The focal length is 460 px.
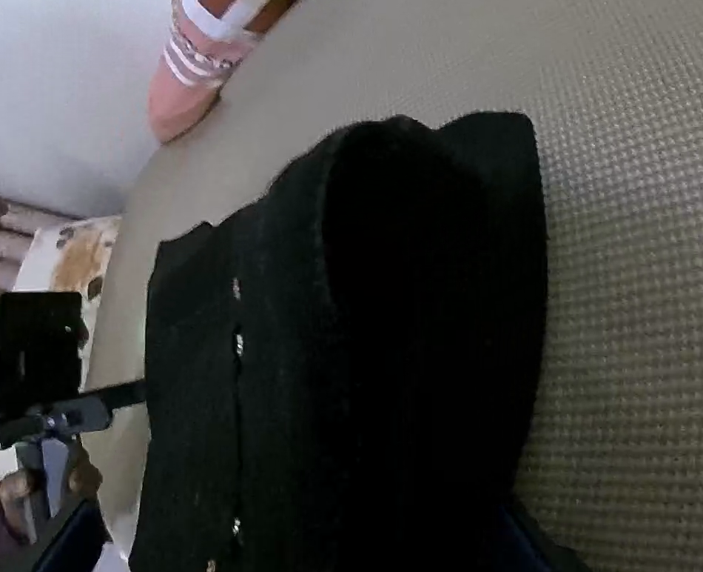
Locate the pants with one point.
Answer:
(350, 429)

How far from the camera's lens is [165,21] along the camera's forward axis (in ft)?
1.96

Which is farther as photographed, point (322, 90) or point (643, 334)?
point (322, 90)

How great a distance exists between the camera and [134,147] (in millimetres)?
920

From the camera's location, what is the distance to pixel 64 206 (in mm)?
1160

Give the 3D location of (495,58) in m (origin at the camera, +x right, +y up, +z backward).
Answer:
(0.059, 0.092, -0.160)

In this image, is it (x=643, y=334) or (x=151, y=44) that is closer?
(x=643, y=334)

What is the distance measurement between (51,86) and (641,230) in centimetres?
96.2

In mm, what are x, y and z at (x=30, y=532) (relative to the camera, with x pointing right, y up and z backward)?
(-253, -188, -257)

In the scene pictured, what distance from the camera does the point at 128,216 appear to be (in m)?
0.81

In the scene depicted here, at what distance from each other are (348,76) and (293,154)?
0.06 m

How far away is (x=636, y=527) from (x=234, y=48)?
18.63 inches

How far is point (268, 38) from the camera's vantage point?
391 mm

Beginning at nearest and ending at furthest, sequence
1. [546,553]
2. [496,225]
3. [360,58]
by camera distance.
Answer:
[546,553] < [496,225] < [360,58]

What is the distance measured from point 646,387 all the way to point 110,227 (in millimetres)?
978

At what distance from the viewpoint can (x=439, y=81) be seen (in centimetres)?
18.3

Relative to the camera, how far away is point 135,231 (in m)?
0.69

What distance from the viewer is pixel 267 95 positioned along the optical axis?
1.146ft
